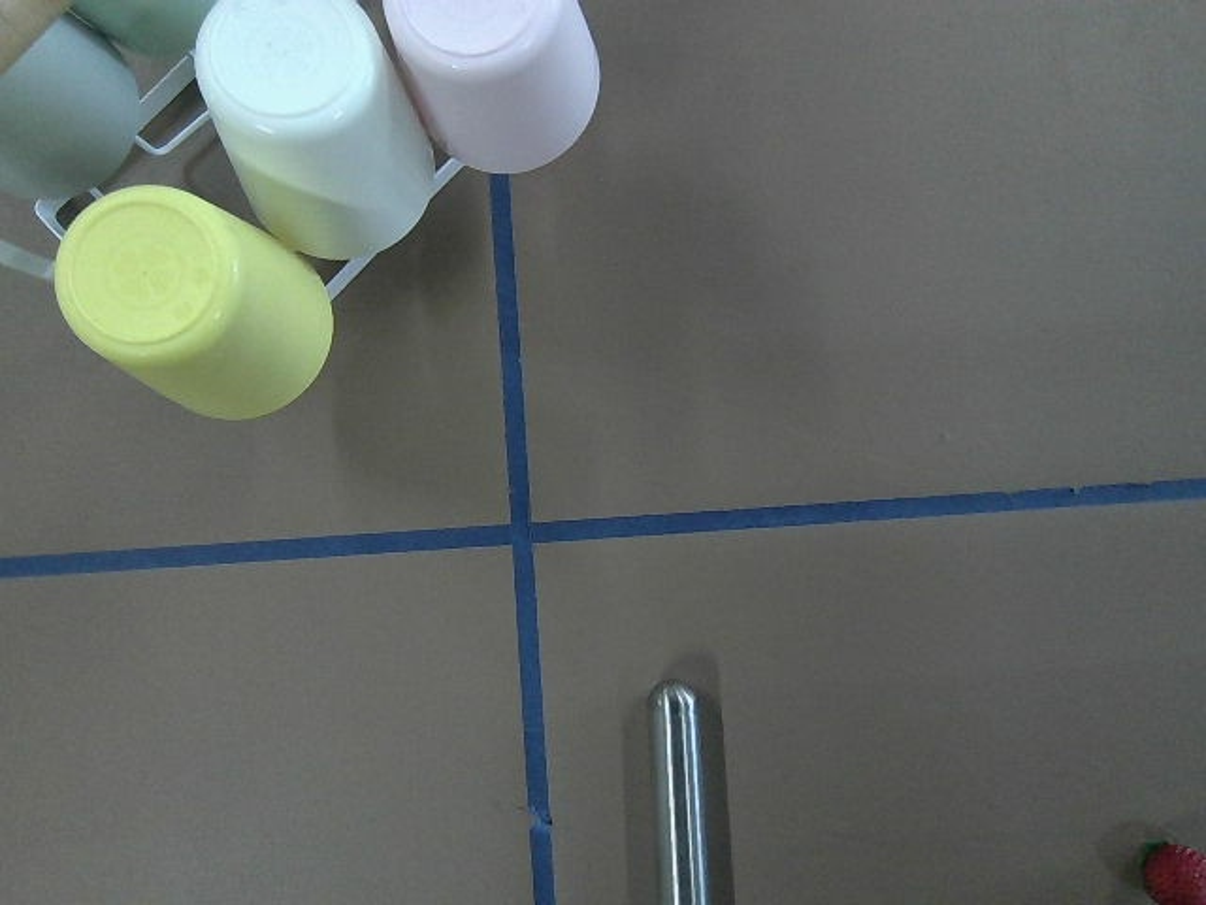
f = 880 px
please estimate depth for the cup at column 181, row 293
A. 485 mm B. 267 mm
B.
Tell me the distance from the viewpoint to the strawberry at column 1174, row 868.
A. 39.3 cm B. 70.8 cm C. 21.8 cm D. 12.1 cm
A.
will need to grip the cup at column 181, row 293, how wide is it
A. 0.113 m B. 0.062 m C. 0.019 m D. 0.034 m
B.
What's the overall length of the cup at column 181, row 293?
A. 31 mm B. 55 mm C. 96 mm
C.
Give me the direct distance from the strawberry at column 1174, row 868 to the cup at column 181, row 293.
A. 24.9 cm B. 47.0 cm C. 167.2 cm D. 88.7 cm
B.
